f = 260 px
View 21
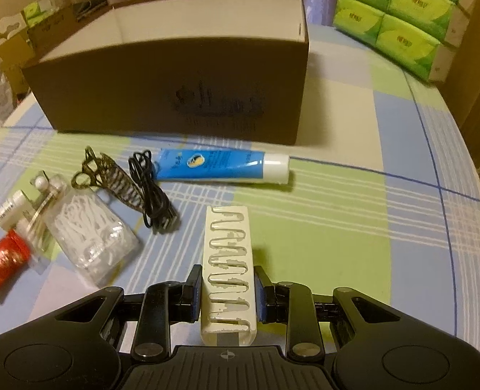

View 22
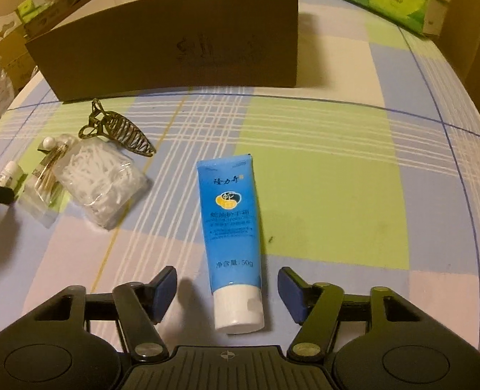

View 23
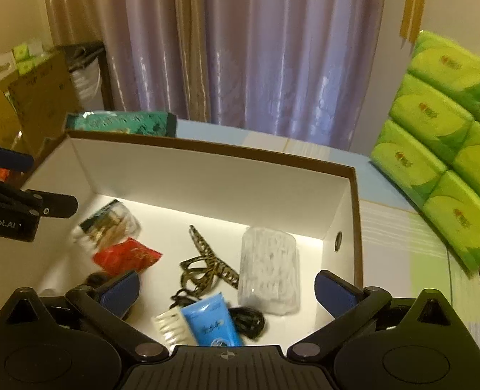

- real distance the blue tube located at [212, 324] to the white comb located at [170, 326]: 3.9 cm
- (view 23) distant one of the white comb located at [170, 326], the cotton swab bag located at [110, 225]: the cotton swab bag
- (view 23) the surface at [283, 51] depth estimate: 109.8 cm
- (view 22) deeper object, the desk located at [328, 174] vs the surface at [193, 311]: the desk located at [328, 174]
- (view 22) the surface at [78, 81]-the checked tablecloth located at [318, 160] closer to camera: the checked tablecloth located at [318, 160]
